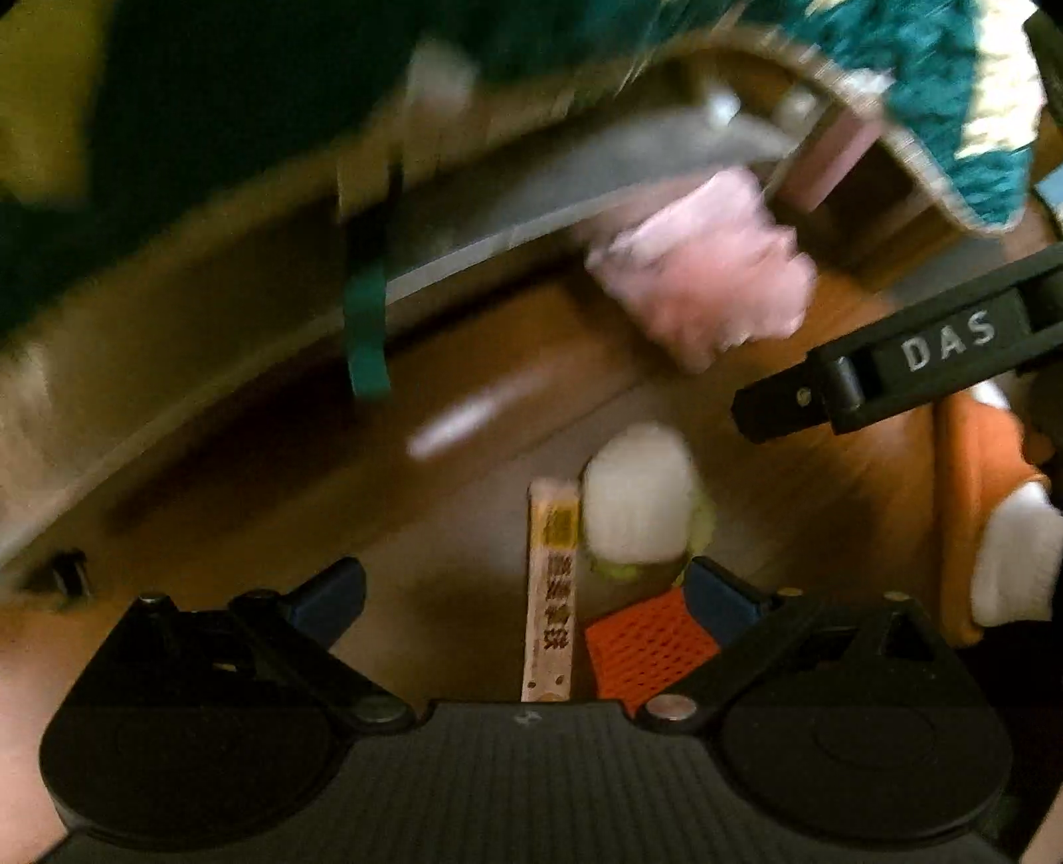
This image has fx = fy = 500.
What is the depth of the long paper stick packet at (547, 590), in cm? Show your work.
Physical size ≈ 2.7 cm
Edges: (526, 590), (575, 591)
Size in the image = √((575 − 526)² + (591 − 590)²) = 49 px
Depth = focal length × physical size / size in the image = 500 × 2.7 / 49 = 27.6 cm
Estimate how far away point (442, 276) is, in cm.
19.5
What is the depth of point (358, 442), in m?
0.274
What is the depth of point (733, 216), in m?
0.259
